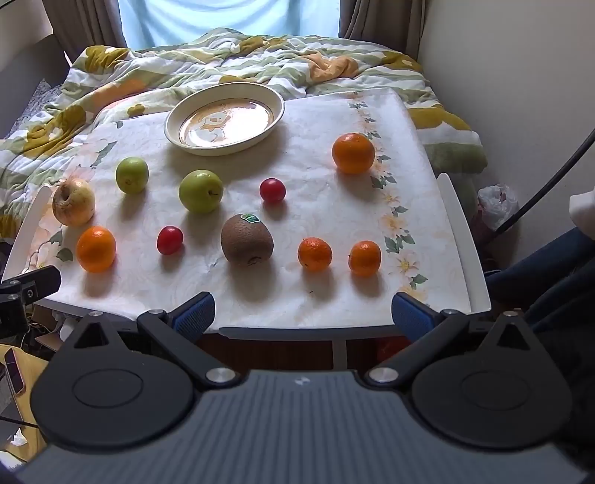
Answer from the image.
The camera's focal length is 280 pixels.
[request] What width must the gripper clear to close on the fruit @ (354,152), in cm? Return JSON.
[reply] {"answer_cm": 5.5}
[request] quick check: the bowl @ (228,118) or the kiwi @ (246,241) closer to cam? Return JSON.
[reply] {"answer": "kiwi"}
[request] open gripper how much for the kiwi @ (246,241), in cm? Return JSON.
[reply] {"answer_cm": 5.1}
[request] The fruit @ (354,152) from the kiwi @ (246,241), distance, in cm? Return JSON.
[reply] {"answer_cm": 17.4}
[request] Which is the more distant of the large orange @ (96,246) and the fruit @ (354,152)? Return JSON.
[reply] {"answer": "fruit"}
